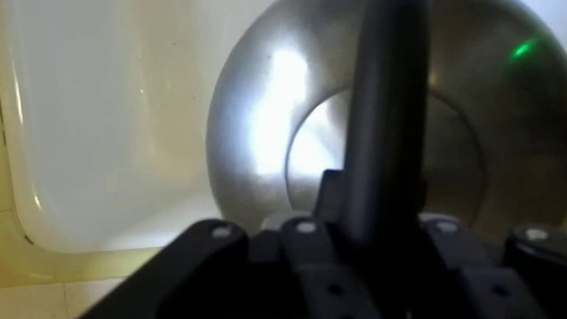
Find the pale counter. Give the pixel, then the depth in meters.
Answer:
[31, 317], 0.449 meters

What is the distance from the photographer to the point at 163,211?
0.53m

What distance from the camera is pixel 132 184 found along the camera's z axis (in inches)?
22.20

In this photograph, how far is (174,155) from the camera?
594mm

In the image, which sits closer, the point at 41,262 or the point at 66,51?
the point at 41,262

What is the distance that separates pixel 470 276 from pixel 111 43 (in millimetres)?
535

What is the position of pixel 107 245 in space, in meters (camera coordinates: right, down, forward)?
(-0.148, 0.072, 0.459)

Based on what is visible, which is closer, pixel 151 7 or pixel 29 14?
pixel 29 14

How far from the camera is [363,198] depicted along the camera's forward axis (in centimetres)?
12.6

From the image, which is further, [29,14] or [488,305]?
[29,14]

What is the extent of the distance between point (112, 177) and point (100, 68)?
0.369ft

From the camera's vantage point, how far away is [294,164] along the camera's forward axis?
200mm

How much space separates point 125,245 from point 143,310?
14.74 inches

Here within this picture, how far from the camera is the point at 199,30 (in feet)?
1.94

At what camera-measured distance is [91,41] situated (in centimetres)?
55.0

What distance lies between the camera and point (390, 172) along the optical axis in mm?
125

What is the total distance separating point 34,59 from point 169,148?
16.8cm

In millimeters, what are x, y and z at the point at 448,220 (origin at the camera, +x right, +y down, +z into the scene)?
(38, 14, 134)
